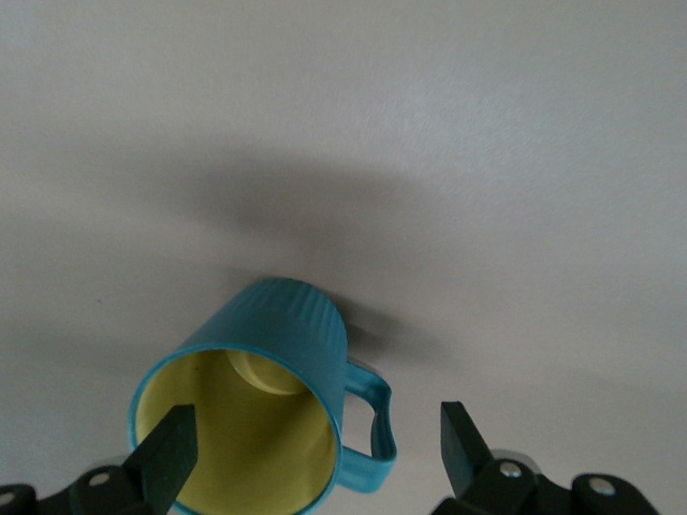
**Camera-to-point at (x=596, y=486) range in cm?**
9.5 centimeters

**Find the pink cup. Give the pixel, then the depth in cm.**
I don't see any pink cup in this image.

